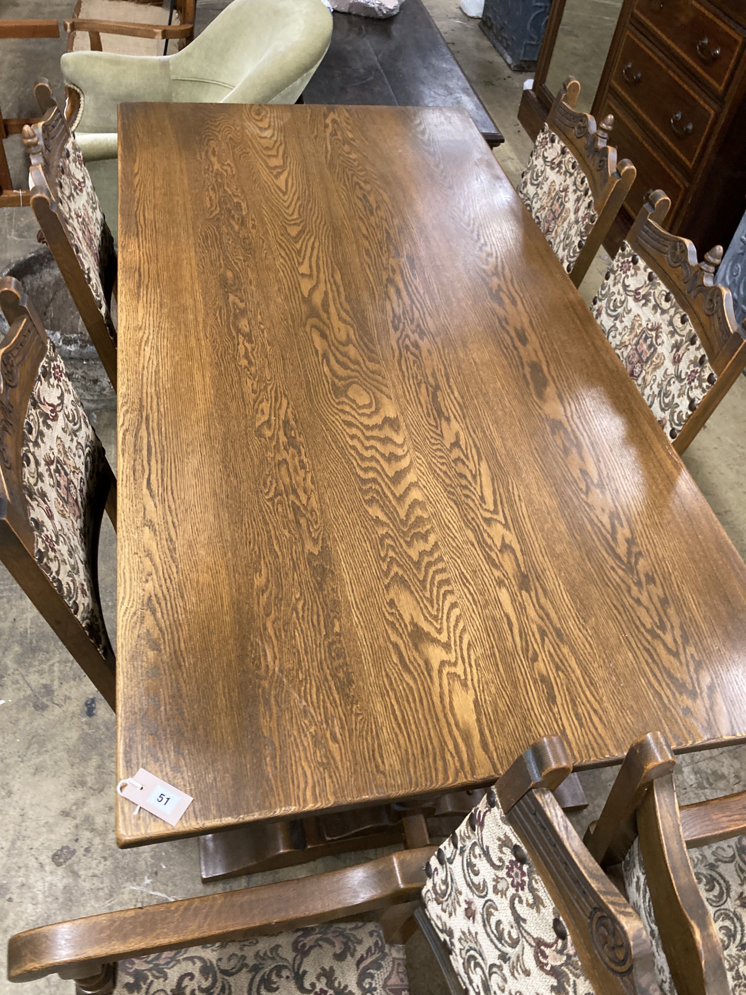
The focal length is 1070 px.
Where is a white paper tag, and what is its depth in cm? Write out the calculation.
Pixel: (155, 796)
Edges: (119, 781), (185, 810)
Size in pixels = √((185 − 119)² + (810 − 781)²) = 72 px
Physical size ≈ 8.7 cm
Depth = focal length × physical size ÷ size in pixels = 1070 × 8.7 ÷ 72 = 129.3 cm
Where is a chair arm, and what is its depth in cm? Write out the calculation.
Pixel: (214, 918)
Edges: (8, 960), (423, 873)
Size in pixels = √((423 − 8)² + (960 − 873)²) = 424 px
Physical size ≈ 51.1 cm
Depth = focal length × physical size ÷ size in pixels = 1070 × 51.1 ÷ 424 = 129.0 cm
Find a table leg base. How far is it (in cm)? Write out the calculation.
Pixel: (339, 834)
Edges: (202, 858), (581, 786)
Size in pixels = √((581 − 202)² + (858 − 786)²) = 386 px
Physical size ≈ 67.6 cm
Depth = focal length × physical size ÷ size in pixels = 1070 × 67.6 ÷ 386 = 187.4 cm
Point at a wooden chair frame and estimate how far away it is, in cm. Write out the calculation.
Pixel: (56, 229)
Edges: (38, 83), (115, 387)
Size in pixels = √((115 − 38)² + (387 − 83)²) = 314 px
Physical size ≈ 55.7 cm
Depth = focal length × physical size ÷ size in pixels = 1070 × 55.7 ÷ 314 = 189.8 cm
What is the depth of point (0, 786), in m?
1.947
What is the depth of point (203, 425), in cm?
164.6
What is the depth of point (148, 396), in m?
1.672
